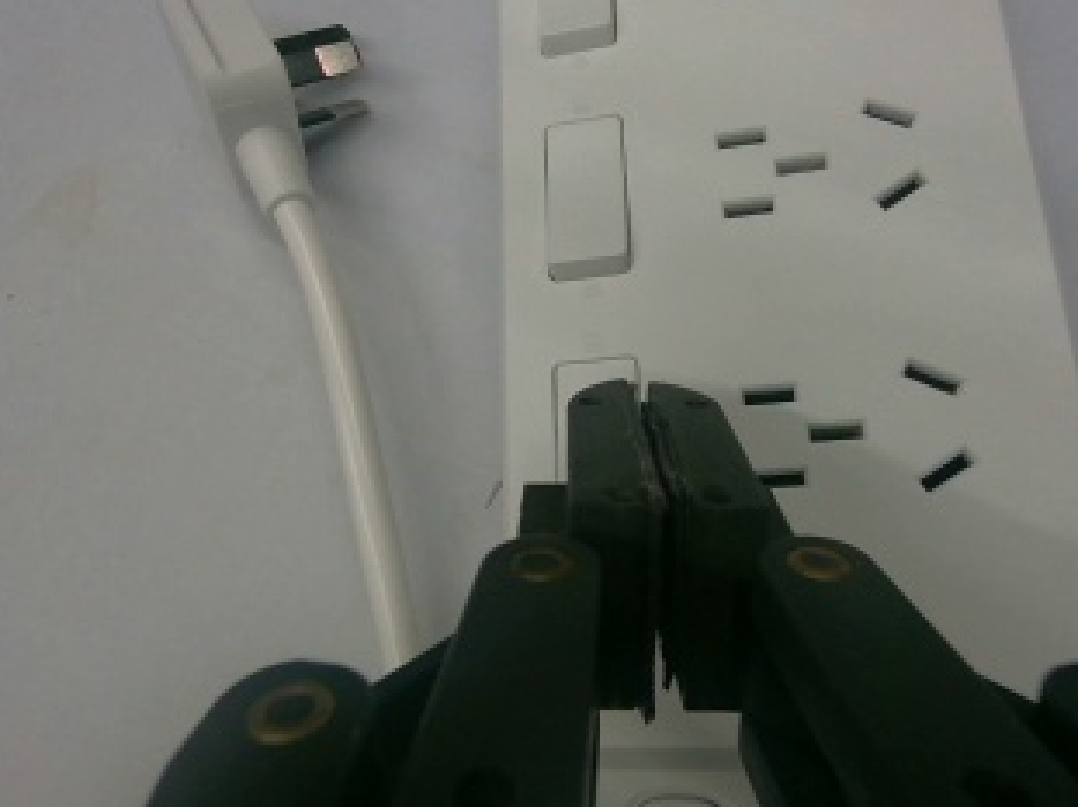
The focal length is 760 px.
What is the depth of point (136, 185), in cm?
18.4
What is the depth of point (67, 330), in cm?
17.7
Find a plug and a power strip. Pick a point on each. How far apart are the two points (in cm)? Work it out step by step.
Plug: at (247, 71), depth ≈ 14.2 cm
Power strip: at (778, 254), depth ≈ 11.9 cm
Offset in the image plane ≈ 10.2 cm
Depth offset = 14.2 − 11.9 = 2.3 cm
Distance = √(offset in the image plane² + depth offset²) = √(10.2² + 2.3²) = 10.5 cm
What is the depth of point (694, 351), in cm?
11.9
